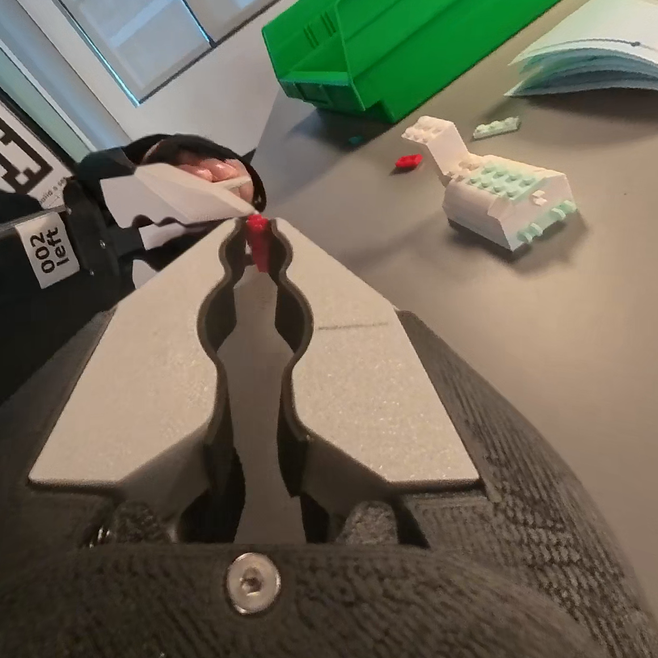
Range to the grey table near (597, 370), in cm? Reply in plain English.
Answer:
In this image, the depth of the grey table near (597, 370) is roughly 15.9cm.
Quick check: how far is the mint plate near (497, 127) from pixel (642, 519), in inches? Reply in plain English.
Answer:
The real-world distance between the mint plate near (497, 127) and pixel (642, 519) is approximately 8.5in.
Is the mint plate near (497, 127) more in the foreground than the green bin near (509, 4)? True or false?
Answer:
True.
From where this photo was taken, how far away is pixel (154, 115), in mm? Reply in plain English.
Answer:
Pixel (154, 115) is at a depth of 2898mm.
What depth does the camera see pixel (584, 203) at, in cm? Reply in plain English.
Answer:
Looking through the camera, pixel (584, 203) is about 20.6cm away.
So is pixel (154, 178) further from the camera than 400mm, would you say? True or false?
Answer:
False.
